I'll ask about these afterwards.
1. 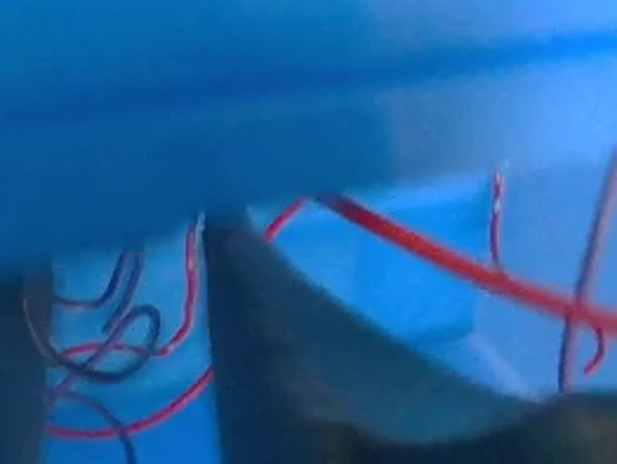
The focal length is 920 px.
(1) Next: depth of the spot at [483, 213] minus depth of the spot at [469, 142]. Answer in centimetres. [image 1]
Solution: The spot at [483, 213] sits deeper in the scene than the spot at [469, 142], by 16.1 cm.
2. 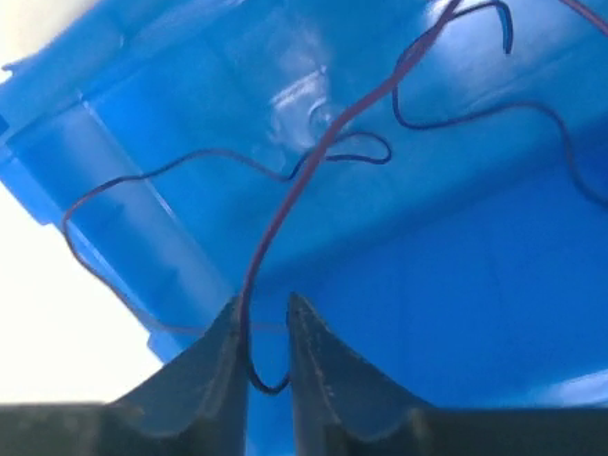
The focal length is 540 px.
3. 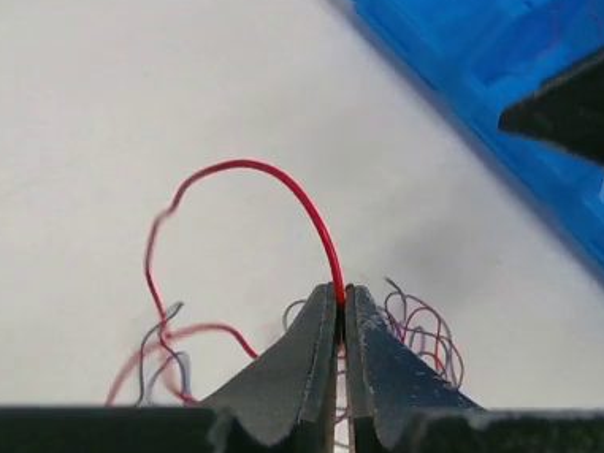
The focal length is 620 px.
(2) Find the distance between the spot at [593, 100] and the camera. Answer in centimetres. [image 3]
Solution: The camera is separated from the spot at [593, 100] by 29.1 cm.
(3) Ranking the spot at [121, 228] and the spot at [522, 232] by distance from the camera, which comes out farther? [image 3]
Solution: Of the two, the spot at [121, 228] and the spot at [522, 232], the farther is the spot at [522, 232].
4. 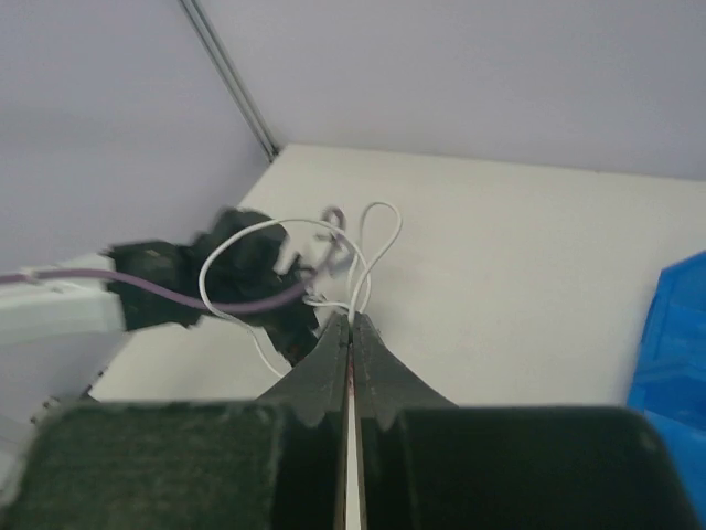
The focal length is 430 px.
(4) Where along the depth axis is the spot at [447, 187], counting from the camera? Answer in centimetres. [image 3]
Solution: The distance from the camera to the spot at [447, 187] is 55.7 cm.
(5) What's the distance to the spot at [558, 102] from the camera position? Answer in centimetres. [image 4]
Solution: The distance between the lens and the spot at [558, 102] is 66.1 cm.
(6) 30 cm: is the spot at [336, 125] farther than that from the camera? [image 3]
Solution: Yes.
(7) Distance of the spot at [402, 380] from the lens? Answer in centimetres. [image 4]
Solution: The distance from the camera to the spot at [402, 380] is 8.8 cm.
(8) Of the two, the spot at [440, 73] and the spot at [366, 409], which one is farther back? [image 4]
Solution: For the spot at [440, 73] versus the spot at [366, 409], the deeper object is the spot at [440, 73].
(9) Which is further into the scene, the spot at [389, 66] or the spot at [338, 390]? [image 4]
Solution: Of the spot at [389, 66] and the spot at [338, 390], the more distant from the viewpoint is the spot at [389, 66].
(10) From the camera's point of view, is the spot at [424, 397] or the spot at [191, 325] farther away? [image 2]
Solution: Between the spot at [191, 325] and the spot at [424, 397], the more distant from the lens is the spot at [191, 325].
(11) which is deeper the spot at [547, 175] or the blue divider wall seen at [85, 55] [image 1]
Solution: Out of the spot at [547, 175] and the blue divider wall seen at [85, 55], the one further from the camera is the spot at [547, 175].
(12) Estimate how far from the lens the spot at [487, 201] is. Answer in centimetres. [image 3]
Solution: The range from the camera to the spot at [487, 201] is 56.0 cm.
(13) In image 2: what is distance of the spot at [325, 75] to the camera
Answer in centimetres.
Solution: The spot at [325, 75] sits 22.4 cm from the camera.
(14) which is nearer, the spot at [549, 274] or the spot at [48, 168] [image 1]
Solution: Between the spot at [549, 274] and the spot at [48, 168], the one closer to the camera is the spot at [48, 168].
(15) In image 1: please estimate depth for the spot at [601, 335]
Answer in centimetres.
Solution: From where the picture was taken, the spot at [601, 335] is about 21.4 cm away.
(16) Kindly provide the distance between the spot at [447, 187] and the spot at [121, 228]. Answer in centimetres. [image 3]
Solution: The spot at [121, 228] lies at a distance from the spot at [447, 187] of about 28.2 cm.
